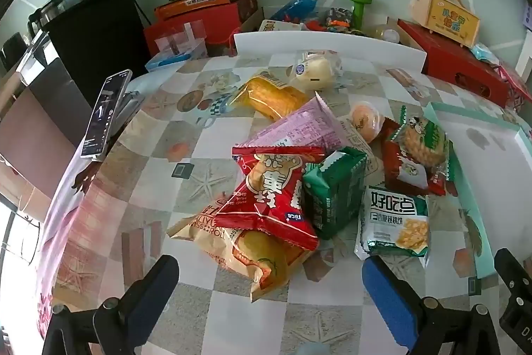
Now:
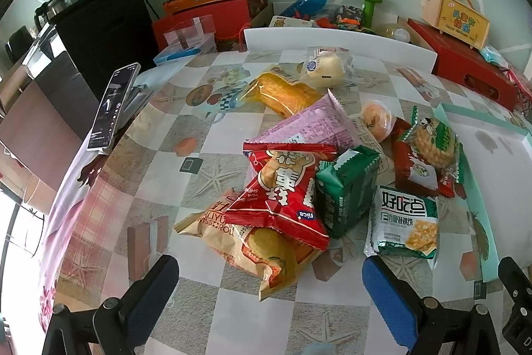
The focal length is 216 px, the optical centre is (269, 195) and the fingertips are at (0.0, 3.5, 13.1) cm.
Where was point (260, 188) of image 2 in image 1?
[248, 191]
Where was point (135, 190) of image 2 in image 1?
[128, 196]
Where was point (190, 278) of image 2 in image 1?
[184, 281]
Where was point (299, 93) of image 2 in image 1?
[287, 97]
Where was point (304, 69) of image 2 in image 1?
[293, 72]
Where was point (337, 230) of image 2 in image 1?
[327, 231]
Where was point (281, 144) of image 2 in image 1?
[270, 148]
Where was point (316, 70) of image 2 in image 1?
[304, 73]
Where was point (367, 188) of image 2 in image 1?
[354, 188]
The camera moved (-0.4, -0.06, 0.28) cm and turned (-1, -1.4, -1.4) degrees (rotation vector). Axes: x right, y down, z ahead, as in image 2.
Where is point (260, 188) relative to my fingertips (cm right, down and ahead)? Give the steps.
Match in image 1: (248, 191)
Lens distortion: small
Corrected for the turn = (248, 191) rotated by (1, 1.4, 1.4) degrees = (253, 187)
Parallax in x = 253 − 260 = -7 px, too small to triangulate
Estimated depth ≈ 13.5 cm
Right of the camera = (x − centre x) × depth ÷ focal length = (260 − 269) × 13.5 ÷ 216 = -0.6 cm
Down from the camera = (y − centre y) × depth ÷ focal length = (188 − 195) × 13.5 ÷ 216 = -0.4 cm
From the fingertips = (right, down, depth) − fingertips = (-0.6, -0.4, 13.5) − (0.0, 3.5, 13.1) = (-0.6, -3.9, 0.4) cm
Between the fingers? no
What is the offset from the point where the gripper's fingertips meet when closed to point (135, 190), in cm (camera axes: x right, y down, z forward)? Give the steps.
Match in image 1: (128, 196)
Lens distortion: too large to triangulate
Estimated depth ≈ 21.3 cm
Right of the camera ≈ -15.4 cm
Down from the camera ≈ -0.6 cm
From the fingertips = (right, down, depth) − fingertips = (-15.4, -0.6, 21.3) − (0.0, 3.5, 13.1) = (-15.4, -4.1, 8.2) cm
Between the fingers? no
